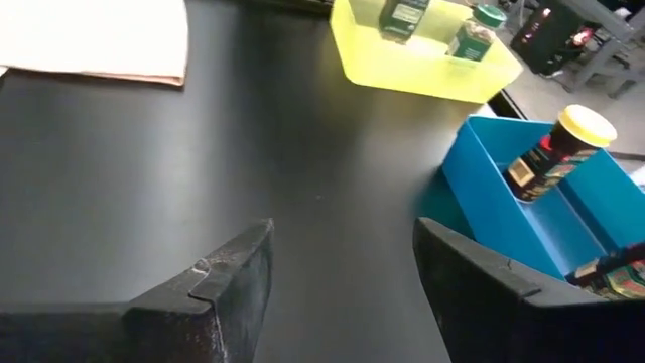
distance from the surface at (x=553, y=86) to the surface at (x=550, y=138) is roughly 317.1 centimeters
distance from the surface at (x=18, y=284) to the surface at (x=342, y=216) is roughly 23.4 centimeters
distance from the surface at (x=577, y=188) to the surface at (x=155, y=116) is roughly 48.9 centimeters
Of the surface at (x=577, y=188) and the surface at (x=155, y=116), the camera is farther from the surface at (x=577, y=188).
The distance between the lens and the surface at (x=18, y=284) is 20.5 centimeters.
The surface at (x=342, y=216) is at a depth of 30.4 centimeters.
The distance between the lens and the surface at (x=553, y=86) is 283.4 centimeters.
From the viewpoint of this photo, the surface at (x=30, y=229) is 22.6 centimeters away.
